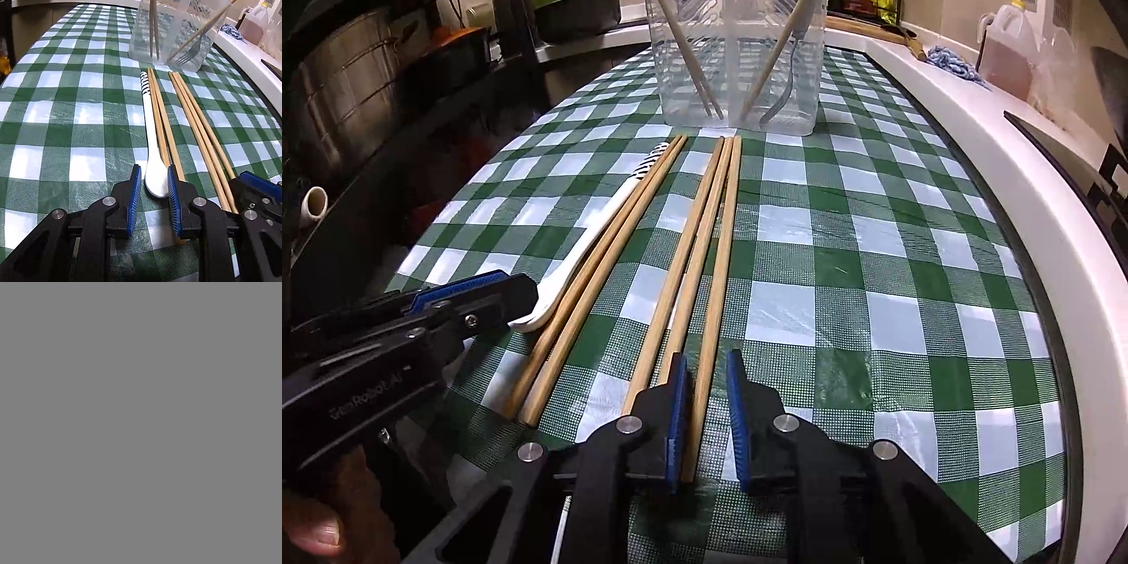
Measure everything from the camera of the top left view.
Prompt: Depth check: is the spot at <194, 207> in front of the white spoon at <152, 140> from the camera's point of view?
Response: Yes

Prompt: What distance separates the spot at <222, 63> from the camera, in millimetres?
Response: Roughly 380 mm.

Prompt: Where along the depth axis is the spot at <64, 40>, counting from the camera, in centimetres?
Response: The spot at <64, 40> sits about 26.6 cm away.

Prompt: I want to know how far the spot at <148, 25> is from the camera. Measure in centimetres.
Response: It's about 22.4 cm away.

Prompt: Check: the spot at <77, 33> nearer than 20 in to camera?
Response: Yes

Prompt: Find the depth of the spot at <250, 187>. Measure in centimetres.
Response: About 12.9 cm from the camera.

